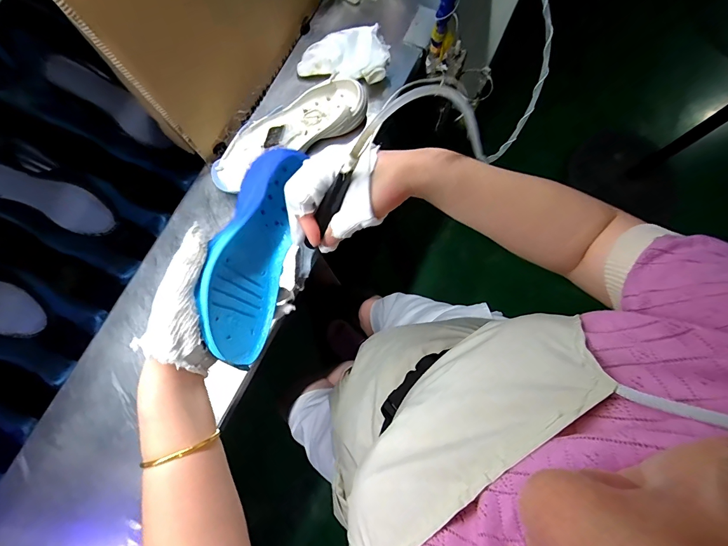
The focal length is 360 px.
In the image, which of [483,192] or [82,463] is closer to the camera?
[483,192]

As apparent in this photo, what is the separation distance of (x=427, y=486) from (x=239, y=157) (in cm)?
55.8

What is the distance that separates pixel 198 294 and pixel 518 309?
1.121 m

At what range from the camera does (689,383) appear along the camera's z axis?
19.6 cm

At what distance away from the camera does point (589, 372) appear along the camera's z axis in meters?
0.227

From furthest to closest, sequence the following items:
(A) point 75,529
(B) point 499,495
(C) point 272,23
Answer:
1. (C) point 272,23
2. (A) point 75,529
3. (B) point 499,495

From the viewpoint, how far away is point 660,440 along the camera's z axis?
0.578ft

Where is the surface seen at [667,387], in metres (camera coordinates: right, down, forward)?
(0.173, 0.065, 0.204)

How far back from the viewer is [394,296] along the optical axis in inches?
31.83

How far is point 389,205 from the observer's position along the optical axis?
0.293 metres

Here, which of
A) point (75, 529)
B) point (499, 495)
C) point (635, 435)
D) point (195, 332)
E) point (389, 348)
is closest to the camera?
point (635, 435)

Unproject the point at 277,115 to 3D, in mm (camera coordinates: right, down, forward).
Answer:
(-148, -270, 612)

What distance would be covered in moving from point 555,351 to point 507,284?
0.975 metres

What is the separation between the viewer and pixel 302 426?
2.242 ft

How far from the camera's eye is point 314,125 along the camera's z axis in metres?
0.612

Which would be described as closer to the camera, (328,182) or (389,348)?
(328,182)

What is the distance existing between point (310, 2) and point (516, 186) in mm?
593

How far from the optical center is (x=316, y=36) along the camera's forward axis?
67.2cm

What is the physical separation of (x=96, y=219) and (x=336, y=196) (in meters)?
0.557

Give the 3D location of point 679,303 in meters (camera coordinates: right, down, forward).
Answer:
(0.207, 0.020, 0.235)

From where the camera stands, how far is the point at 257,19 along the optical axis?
23.76 inches

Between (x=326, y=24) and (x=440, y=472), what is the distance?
2.584ft

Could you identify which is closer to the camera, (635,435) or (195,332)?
(635,435)
